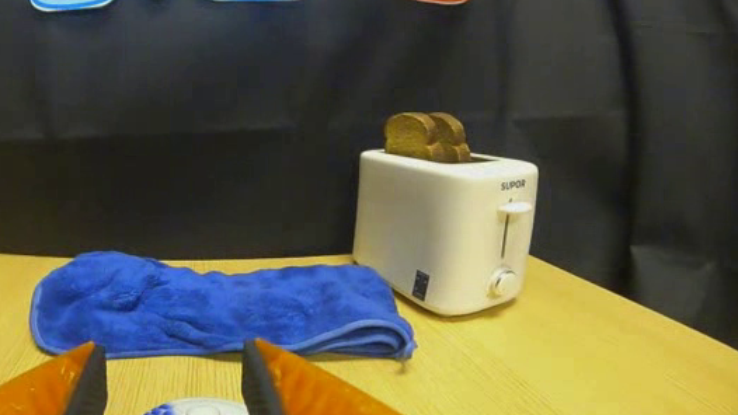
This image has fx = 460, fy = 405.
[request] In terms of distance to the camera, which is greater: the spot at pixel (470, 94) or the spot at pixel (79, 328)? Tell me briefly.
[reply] That would be the spot at pixel (470, 94).
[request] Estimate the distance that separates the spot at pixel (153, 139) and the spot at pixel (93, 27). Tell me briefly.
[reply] It comes to 7.2 inches.
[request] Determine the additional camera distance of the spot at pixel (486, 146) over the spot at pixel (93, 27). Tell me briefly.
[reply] Roughly 11.3 inches farther from the camera.
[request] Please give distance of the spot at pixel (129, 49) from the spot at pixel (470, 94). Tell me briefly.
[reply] About 20.0 inches apart.
